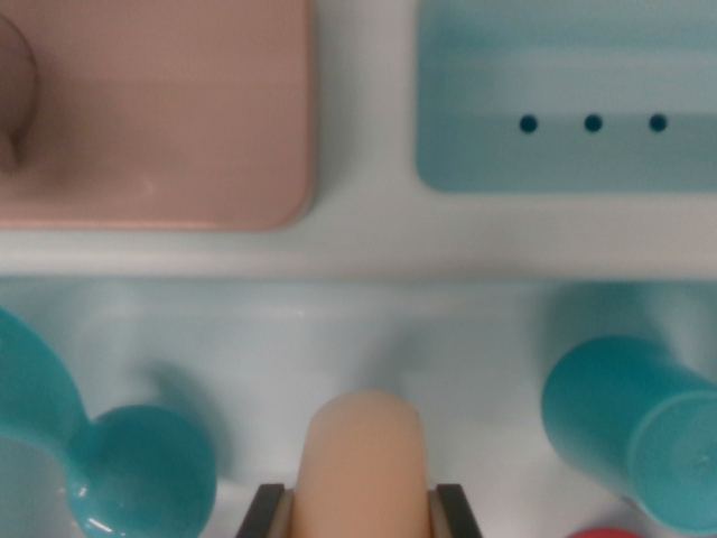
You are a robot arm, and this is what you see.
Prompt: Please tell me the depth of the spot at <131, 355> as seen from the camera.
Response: 197 millimetres or so.

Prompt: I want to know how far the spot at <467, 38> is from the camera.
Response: About 159 millimetres from the camera.

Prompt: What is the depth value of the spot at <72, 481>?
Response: Close to 162 millimetres.

